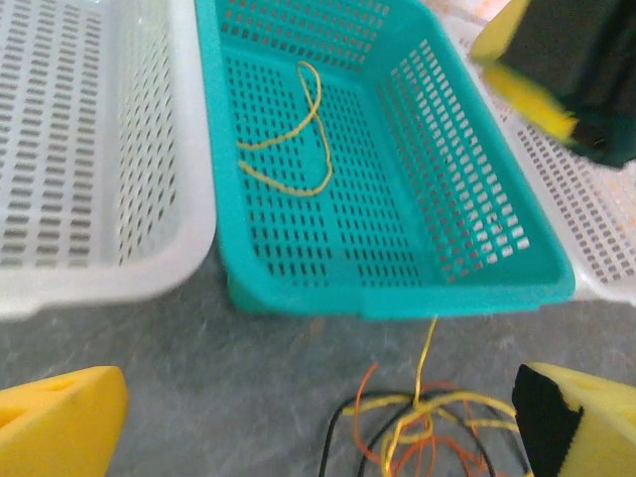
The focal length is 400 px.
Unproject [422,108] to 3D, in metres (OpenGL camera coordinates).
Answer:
(0.108, 0.134, -0.408)

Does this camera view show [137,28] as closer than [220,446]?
No

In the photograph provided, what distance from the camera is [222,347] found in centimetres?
25.1

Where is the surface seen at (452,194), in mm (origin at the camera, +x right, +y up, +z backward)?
(124, 41, -368)

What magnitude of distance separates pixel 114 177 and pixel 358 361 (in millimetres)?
213

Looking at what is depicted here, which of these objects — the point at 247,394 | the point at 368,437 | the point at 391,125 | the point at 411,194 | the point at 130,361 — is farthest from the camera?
the point at 391,125

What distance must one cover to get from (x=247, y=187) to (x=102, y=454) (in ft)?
0.84

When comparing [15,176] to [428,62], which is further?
[428,62]

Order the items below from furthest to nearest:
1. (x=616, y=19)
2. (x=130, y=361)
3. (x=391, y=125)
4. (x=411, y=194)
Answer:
(x=391, y=125) > (x=411, y=194) > (x=130, y=361) > (x=616, y=19)

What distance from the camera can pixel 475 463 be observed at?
0.30m

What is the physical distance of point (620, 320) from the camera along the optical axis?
50.1 cm

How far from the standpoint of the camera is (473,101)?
0.37 meters

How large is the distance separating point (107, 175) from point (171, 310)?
10.1 centimetres

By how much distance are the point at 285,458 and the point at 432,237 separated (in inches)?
9.13

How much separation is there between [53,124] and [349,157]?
0.25m

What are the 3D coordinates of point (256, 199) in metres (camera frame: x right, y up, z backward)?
(-0.049, 0.031, -0.317)

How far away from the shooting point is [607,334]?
47.1cm

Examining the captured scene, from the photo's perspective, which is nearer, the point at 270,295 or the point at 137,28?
the point at 270,295

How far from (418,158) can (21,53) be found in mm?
343

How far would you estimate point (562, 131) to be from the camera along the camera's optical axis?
0.647 ft

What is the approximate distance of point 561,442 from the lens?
7.7cm

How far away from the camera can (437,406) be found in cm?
30.2

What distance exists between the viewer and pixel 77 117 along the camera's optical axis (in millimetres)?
276
